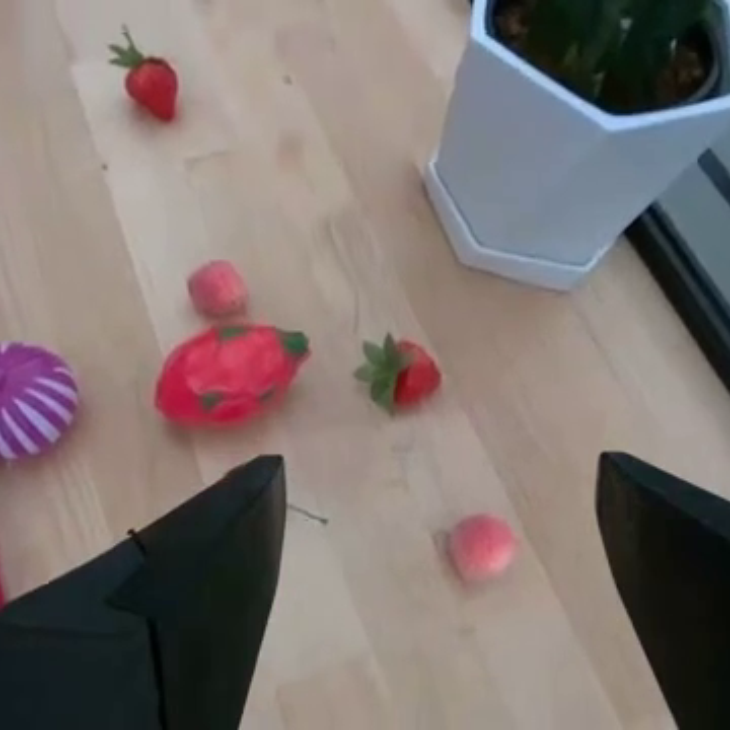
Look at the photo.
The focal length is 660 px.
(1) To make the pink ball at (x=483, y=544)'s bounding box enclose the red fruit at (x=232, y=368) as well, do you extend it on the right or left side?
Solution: left
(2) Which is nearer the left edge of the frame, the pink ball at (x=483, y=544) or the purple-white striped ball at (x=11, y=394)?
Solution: the purple-white striped ball
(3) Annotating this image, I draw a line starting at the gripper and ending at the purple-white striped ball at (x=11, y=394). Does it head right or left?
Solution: left
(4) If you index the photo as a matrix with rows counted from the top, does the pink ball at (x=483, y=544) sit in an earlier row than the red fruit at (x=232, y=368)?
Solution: no
